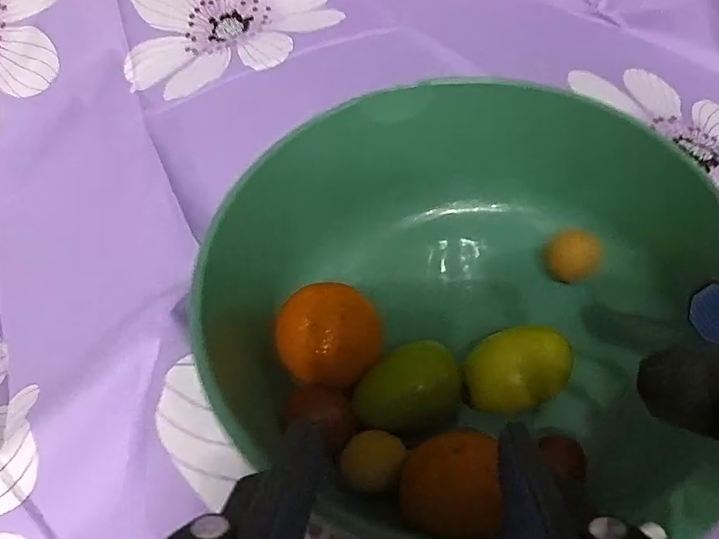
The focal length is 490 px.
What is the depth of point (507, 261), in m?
0.24
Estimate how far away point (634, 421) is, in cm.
18.5
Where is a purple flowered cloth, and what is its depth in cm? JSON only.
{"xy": [0, 185], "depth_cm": 31.1}
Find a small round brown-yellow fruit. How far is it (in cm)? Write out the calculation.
Pixel: (572, 254)
Edges: (567, 230), (580, 282)
Size in pixels = sqrt((580 - 567)^2 + (282 - 230)^2) = 54 px
Real size ≈ 2.6 cm
Depth = focal length * real size / size in pixels = 490 * 2.6 / 54 = 23.6 cm
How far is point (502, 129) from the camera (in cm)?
22.5
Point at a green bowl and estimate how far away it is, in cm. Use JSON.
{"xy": [429, 196], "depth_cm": 24.5}
